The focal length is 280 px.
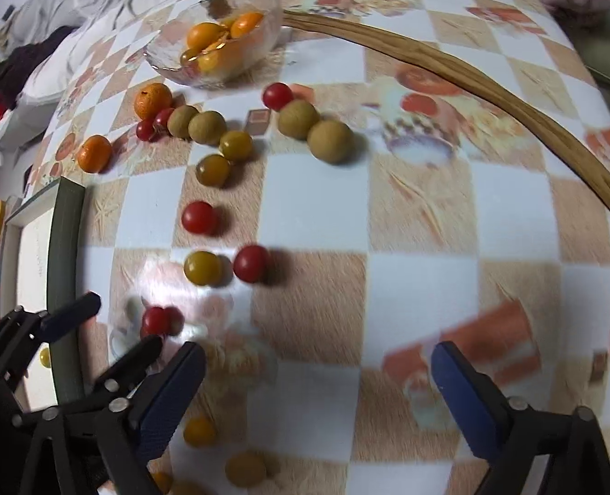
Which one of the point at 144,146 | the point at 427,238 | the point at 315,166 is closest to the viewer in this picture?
the point at 427,238

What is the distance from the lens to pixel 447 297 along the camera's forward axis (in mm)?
140

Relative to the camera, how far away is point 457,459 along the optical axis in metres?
0.116

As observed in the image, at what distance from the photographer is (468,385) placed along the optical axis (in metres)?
0.071

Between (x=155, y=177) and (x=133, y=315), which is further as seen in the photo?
(x=155, y=177)

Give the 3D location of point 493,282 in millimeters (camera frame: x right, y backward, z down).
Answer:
(108, -135, 18)

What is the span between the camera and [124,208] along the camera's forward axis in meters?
0.202

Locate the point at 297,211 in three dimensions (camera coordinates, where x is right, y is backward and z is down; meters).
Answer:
(-0.005, -0.168, -0.022)

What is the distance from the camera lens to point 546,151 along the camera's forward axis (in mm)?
140

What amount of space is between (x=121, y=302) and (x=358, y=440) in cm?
19.5

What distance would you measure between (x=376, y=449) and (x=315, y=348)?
0.240ft

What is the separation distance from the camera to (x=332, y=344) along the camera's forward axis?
0.485 ft

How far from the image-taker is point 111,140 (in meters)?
0.230

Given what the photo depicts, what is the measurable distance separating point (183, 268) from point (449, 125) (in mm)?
203

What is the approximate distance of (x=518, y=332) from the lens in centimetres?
12.5

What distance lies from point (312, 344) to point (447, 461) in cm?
11.5

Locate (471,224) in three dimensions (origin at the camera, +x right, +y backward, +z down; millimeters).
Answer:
(97, -145, -15)

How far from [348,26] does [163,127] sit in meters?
0.176

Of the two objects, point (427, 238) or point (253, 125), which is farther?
point (253, 125)

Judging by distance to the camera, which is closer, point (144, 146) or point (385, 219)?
point (385, 219)

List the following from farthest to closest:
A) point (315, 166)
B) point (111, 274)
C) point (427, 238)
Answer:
1. point (111, 274)
2. point (315, 166)
3. point (427, 238)

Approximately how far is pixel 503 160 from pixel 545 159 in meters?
0.041

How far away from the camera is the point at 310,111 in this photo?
15.9cm
